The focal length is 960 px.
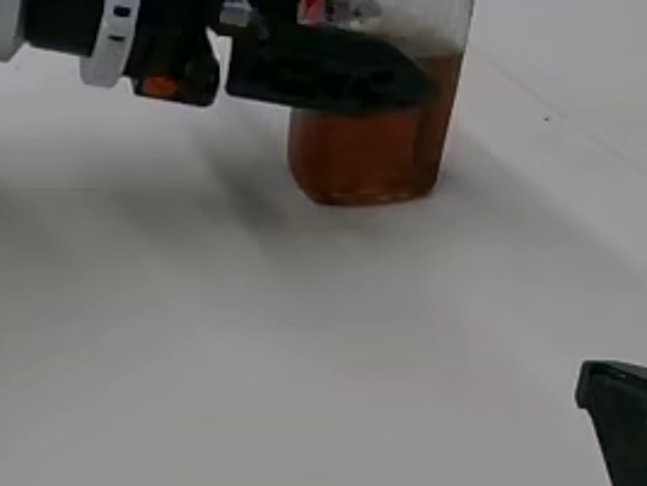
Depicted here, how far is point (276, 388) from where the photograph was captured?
300 mm

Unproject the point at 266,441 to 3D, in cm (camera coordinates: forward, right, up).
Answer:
(28.0, -1.7, -5.9)

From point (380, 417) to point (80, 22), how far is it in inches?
6.44

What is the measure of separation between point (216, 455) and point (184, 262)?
0.324ft

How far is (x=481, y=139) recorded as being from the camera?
1.499 ft

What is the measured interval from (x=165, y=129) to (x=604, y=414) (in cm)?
35.6

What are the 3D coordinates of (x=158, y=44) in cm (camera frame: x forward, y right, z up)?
(33.5, -5.8, 6.9)

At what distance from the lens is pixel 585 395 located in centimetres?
11.1

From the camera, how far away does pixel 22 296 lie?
32.6 cm

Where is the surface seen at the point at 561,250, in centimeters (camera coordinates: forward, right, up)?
(38.3, 8.9, -0.4)

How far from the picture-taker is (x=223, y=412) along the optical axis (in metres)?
0.289

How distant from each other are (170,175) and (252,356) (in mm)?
122

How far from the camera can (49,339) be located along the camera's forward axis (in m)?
0.309

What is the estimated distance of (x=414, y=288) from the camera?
0.353 meters

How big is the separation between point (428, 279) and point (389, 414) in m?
0.076

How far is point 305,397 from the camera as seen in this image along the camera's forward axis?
0.977 ft

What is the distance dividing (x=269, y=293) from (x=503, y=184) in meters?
0.130

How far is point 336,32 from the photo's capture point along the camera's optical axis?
1.130 feet
